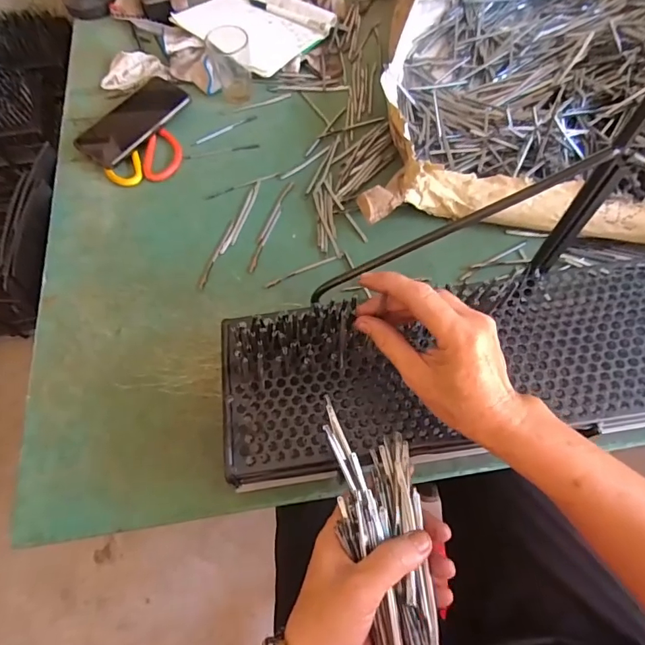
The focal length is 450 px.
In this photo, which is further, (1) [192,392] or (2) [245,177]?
(2) [245,177]

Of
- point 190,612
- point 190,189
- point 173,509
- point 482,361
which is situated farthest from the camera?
point 190,612

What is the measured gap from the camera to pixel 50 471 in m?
0.450

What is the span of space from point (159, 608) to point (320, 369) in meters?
0.868

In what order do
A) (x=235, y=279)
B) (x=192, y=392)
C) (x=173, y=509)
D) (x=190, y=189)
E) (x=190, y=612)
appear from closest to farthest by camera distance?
1. (x=173, y=509)
2. (x=192, y=392)
3. (x=235, y=279)
4. (x=190, y=189)
5. (x=190, y=612)

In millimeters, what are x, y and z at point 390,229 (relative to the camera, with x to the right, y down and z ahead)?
(84, -115, 558)

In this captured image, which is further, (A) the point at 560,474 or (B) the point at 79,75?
(B) the point at 79,75

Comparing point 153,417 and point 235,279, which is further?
point 235,279

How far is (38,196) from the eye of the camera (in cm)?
58.7

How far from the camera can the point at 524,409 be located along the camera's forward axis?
305mm

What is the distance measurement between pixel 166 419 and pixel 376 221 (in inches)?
12.77

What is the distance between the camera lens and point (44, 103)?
36.26 inches

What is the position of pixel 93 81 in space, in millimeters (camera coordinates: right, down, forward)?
(-350, -370, 693)

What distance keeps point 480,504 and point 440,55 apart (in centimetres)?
63.7

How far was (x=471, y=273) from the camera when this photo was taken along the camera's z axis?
532mm

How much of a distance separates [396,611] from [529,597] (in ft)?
0.914

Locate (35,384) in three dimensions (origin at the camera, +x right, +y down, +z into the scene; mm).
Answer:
(-312, 67, 491)

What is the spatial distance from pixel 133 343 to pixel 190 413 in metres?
0.110

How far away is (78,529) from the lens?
42.2cm

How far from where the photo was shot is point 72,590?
0.956 metres

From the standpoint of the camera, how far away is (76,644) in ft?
3.019

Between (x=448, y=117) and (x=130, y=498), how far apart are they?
58.5 centimetres

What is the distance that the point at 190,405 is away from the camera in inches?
18.78
